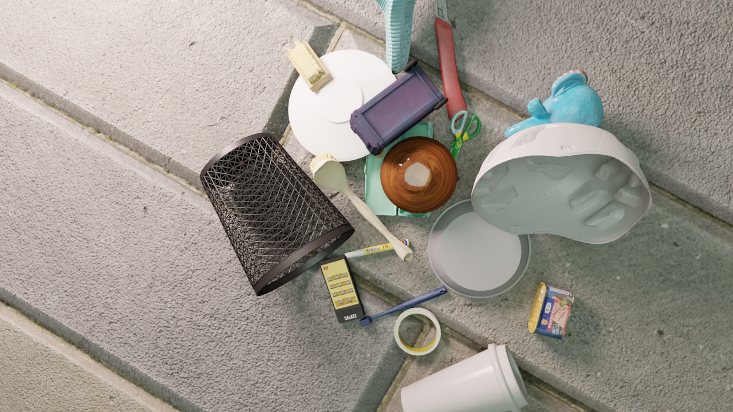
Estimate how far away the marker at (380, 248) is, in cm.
106.4
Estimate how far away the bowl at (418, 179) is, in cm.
97.2
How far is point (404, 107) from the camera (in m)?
0.909
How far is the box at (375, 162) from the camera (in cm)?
103.5
